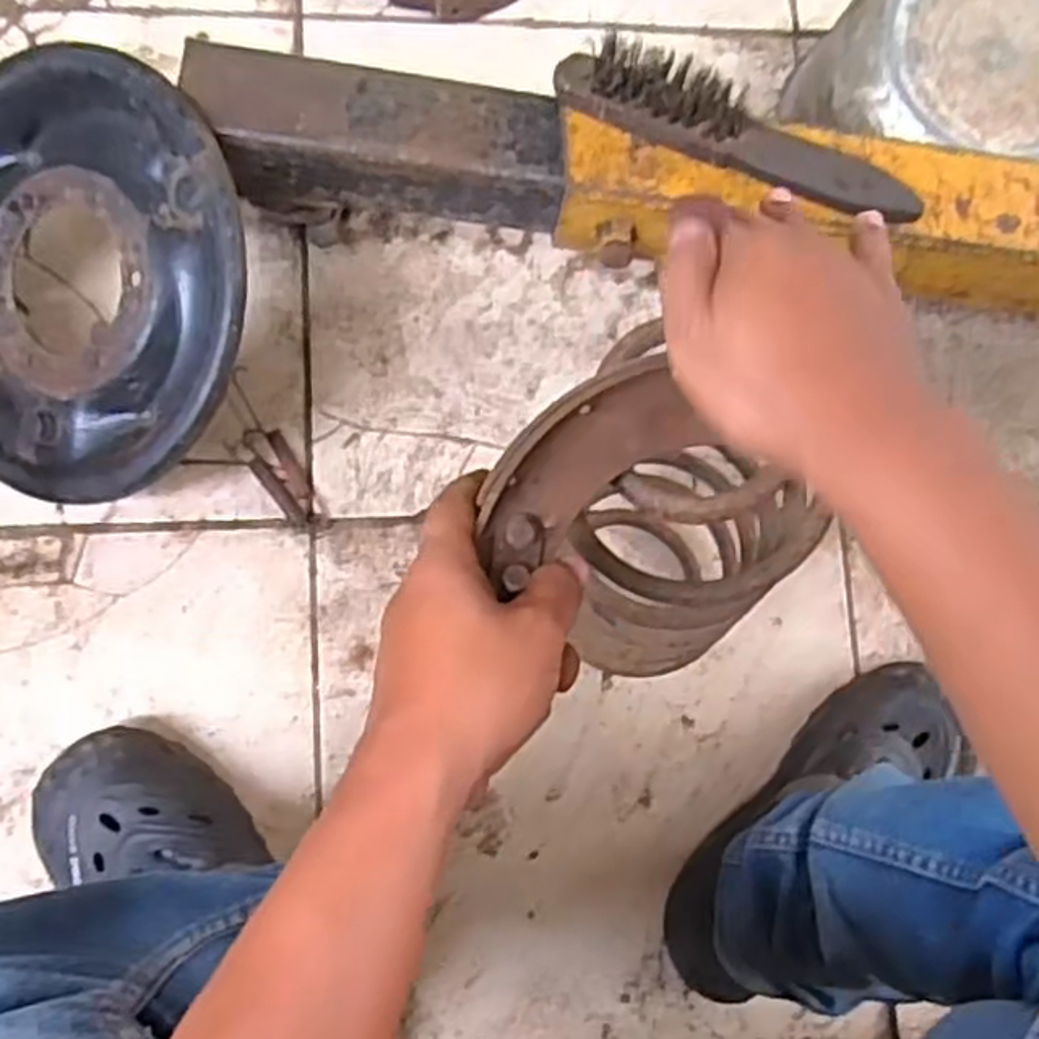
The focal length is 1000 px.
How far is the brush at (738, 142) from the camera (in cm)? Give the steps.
Opposite edges: (556, 72), (924, 206)
True size across the view ≈ 23.4 cm
Size in pixels = √((924 − 556)² + (206 − 72)²) = 392 px
Depth = focal length × true size / size in pixels = 1000 × 23.4 / 392 = 59.7 cm
